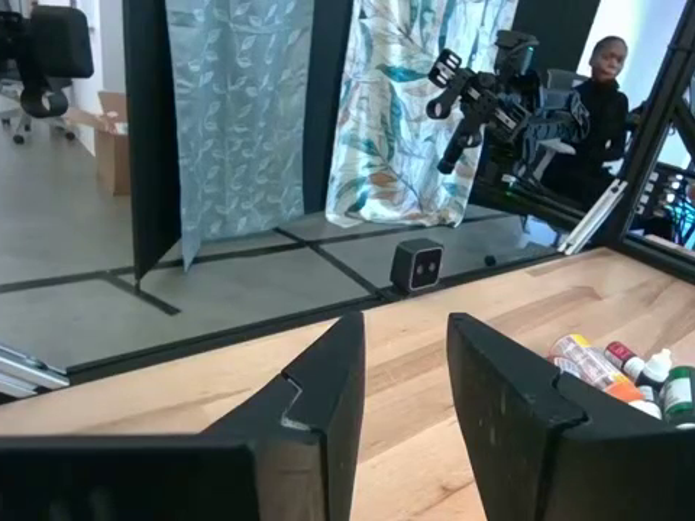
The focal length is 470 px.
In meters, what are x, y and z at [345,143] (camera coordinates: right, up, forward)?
(-0.007, 0.560, 2.276)

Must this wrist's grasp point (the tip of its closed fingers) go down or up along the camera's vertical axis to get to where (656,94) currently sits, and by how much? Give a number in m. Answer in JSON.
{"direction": "up", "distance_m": 0.256}

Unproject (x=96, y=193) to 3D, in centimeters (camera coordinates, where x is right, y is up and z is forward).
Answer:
(-138.1, 37.2, 266.6)

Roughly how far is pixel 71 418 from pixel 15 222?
233.5cm

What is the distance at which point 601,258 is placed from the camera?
68.6 cm

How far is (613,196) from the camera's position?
2.301ft

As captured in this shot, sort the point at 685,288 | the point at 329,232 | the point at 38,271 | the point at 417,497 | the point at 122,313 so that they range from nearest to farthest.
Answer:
the point at 417,497
the point at 685,288
the point at 122,313
the point at 38,271
the point at 329,232

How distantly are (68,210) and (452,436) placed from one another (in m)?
2.557

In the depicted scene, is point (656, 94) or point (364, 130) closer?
point (656, 94)

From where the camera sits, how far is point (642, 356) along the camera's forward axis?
440mm

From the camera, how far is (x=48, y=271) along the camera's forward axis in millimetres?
1824

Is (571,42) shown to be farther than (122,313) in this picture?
Yes

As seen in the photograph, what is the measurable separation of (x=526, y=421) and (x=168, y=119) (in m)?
1.639

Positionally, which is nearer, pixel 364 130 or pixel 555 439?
pixel 555 439

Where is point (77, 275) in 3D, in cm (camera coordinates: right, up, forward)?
(-102.2, -5.7, 183.8)

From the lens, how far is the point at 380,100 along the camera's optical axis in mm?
2209

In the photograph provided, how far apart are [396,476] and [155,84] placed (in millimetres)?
1444

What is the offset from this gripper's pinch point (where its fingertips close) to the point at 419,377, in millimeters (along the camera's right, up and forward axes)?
(41, -74, 264)

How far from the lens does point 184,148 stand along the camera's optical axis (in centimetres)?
160.0

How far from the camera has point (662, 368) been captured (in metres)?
0.383

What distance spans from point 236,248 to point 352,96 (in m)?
0.885

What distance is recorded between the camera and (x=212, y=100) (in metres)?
1.632

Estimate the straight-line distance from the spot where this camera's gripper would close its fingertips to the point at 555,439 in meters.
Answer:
0.050

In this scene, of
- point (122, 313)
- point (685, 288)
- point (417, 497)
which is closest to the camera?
point (417, 497)

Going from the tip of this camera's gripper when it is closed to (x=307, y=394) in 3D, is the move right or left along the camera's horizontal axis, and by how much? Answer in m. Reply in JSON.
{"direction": "left", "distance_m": 0.022}

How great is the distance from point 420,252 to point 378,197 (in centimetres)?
196.6

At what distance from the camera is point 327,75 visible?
203.6 cm
